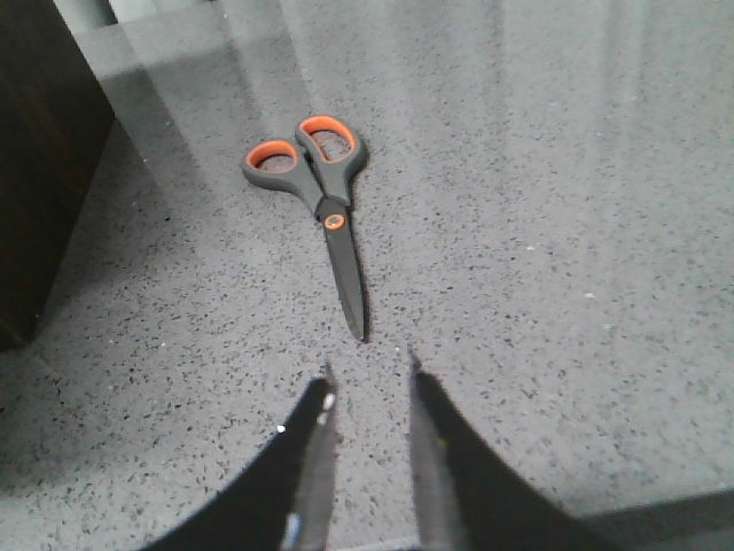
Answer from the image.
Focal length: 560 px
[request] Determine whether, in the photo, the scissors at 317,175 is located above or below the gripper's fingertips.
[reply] above
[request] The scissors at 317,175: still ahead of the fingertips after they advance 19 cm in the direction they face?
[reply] yes
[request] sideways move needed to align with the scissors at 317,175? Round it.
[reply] 3 cm left
